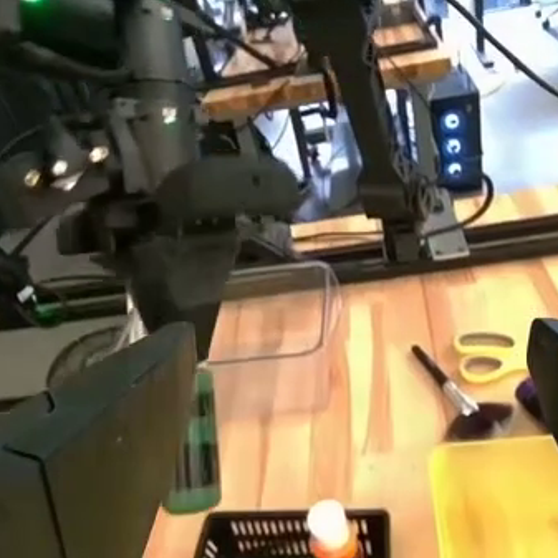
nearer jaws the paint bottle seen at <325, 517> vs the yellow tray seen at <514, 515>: The paint bottle
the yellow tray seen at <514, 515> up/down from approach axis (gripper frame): Down: 0.309 m
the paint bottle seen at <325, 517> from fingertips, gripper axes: Left: 0.011 m, down: 0.248 m, forward: 0.195 m
